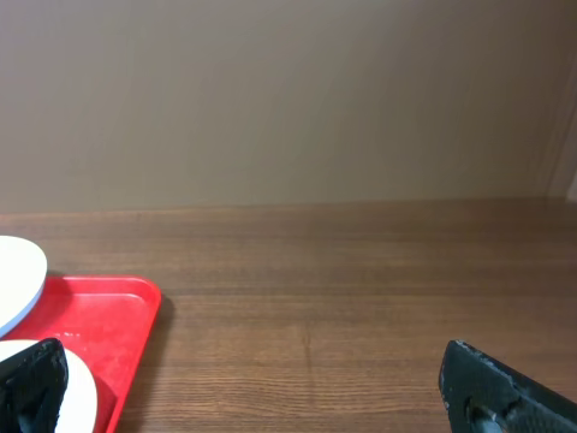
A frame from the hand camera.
Q1. what depth is pixel (84, 301) at
(in cm)
A1. 39.1

Q2. What depth would a depth sensor at the camera report for pixel (559, 128)? (in cm)
A2. 64.2

Q3. distance from camera to pixel (530, 411)? (in cm)
A3. 7.0

Q4. Estimate the extra distance from the camera to pixel (162, 41) compared with pixel (351, 353). (in cm)
A4. 16.2

Q5. what depth is pixel (551, 96) at
(in cm)
A5. 61.7

